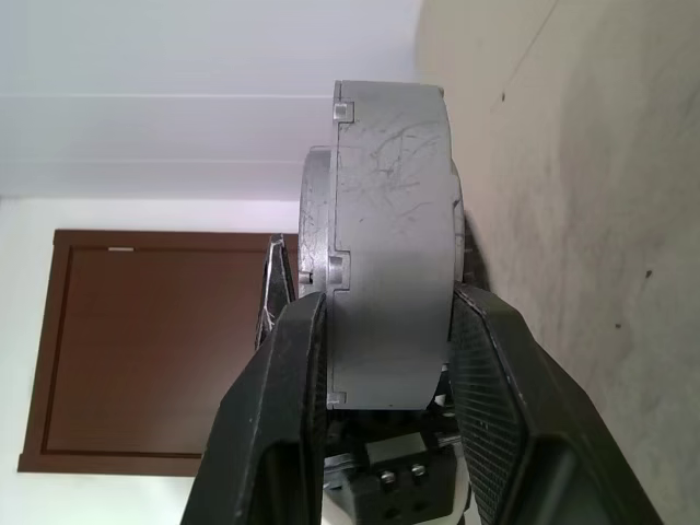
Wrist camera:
What's the straight distance from the round motor housing near (388, 253) over to the surface at (393, 193)? Measure in mm. Answer: It comes to 14 millimetres.
I want the one farther from the camera, the round motor housing near (388, 253) or the surface at (311, 164). Answer: Probably the surface at (311, 164).
Is the surface at (639, 119) or is the surface at (266, 427) the farther one from the camera? Answer: The surface at (639, 119), it's more distant.
Please tell me the depth of the surface at (441, 275) as seen from the camera. Measure in mm. Answer: 89 millimetres or so.
What depth would a depth sensor at the camera report for the surface at (416, 456)? Measure in mm. Answer: The depth is 137 millimetres.
What's the z-distance of the surface at (382, 371) from the camera? Measure in mm. Answer: Looks like 97 millimetres.
